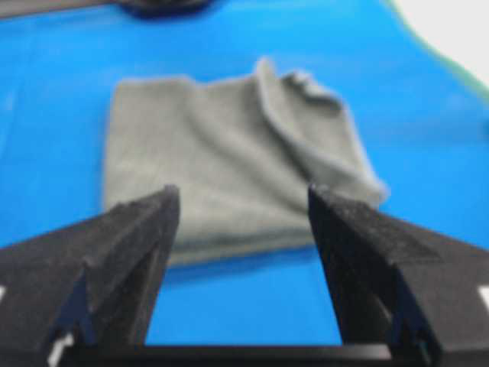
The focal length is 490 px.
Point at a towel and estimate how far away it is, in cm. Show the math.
Pixel: (229, 153)
Edge pixels: (104, 181), (360, 141)
Size in pixels = sqrt((360 - 104)**2 + (181 - 141)**2) = 259 px
Real size ~ 24.2 cm
Distance = focal length * real size / size in pixels = 490 * 24.2 / 259 = 45.8 cm
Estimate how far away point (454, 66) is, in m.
0.57
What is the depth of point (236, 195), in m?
0.42
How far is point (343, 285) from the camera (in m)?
0.13
